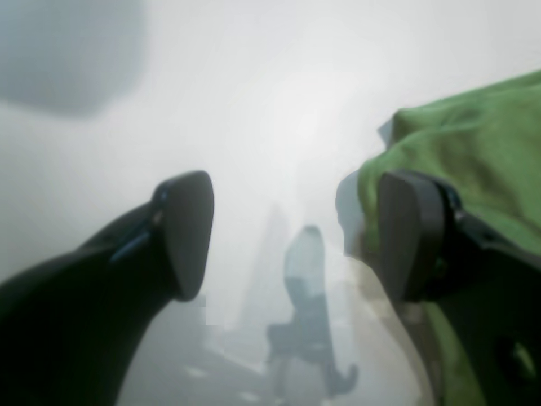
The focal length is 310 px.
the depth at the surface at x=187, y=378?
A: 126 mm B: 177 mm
B: 177 mm
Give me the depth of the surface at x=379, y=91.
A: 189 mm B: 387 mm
A: 189 mm
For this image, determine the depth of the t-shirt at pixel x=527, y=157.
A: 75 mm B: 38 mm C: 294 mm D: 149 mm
D: 149 mm
